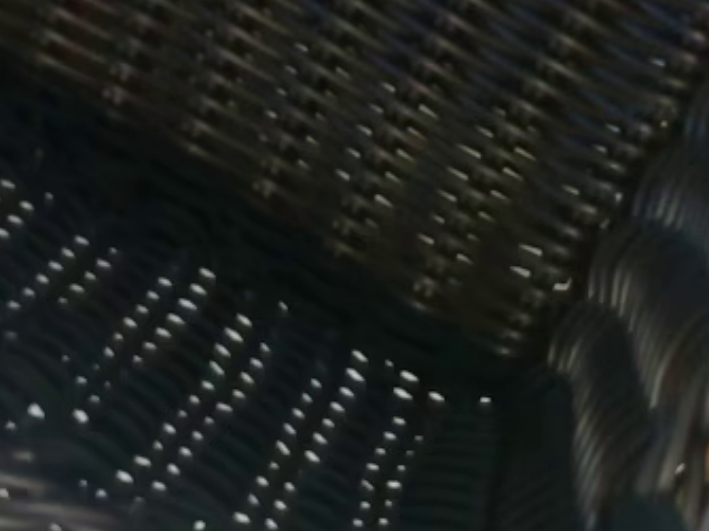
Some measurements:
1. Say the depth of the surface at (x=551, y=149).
I'd say 0.241 meters.
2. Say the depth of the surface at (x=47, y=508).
I'd say 0.197 meters.
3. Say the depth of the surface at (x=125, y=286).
I'd say 0.244 meters.
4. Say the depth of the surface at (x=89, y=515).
I'd say 0.198 meters.
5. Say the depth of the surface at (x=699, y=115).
I'd say 0.222 meters.
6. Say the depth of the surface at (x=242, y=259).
I'd say 0.259 meters.
